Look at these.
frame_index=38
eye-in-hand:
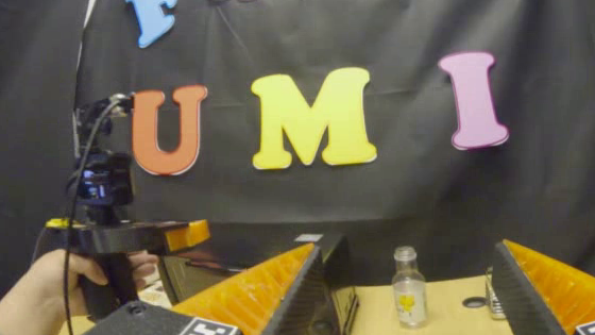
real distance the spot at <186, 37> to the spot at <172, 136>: 347 mm
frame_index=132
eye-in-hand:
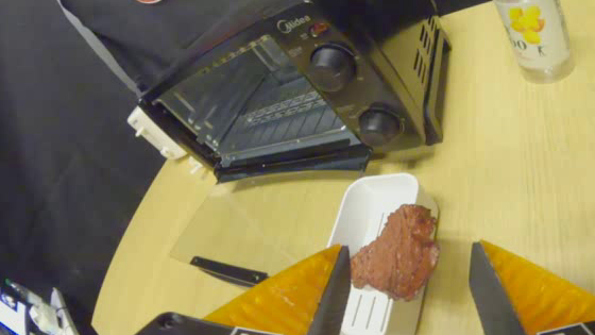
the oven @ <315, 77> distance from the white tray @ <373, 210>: 129 mm
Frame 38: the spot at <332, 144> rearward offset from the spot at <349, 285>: 252 mm
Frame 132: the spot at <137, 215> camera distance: 752 mm
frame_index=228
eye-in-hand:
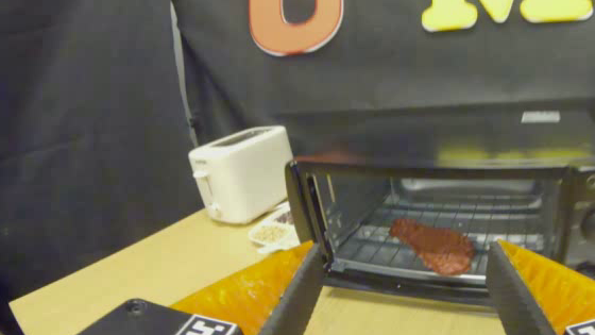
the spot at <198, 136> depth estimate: 1039 mm
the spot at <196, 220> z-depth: 706 mm
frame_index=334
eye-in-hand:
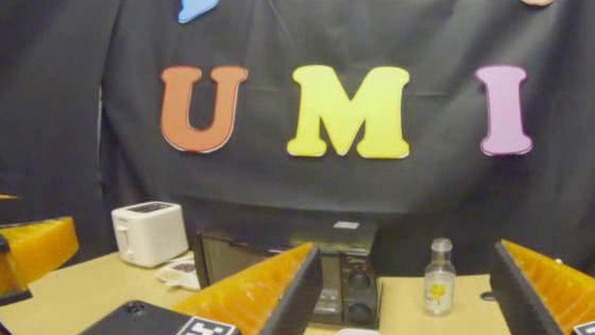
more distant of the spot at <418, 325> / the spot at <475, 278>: The spot at <475, 278>
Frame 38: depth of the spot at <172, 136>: 1006 mm
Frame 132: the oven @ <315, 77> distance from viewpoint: 244 mm
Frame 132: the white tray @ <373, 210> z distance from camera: 276 mm
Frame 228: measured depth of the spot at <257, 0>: 729 mm
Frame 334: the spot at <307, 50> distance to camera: 955 mm
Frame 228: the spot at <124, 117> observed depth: 830 mm
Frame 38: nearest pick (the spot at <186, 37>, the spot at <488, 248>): The spot at <488, 248>
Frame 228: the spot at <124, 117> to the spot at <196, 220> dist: 381 mm
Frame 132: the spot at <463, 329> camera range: 177 mm
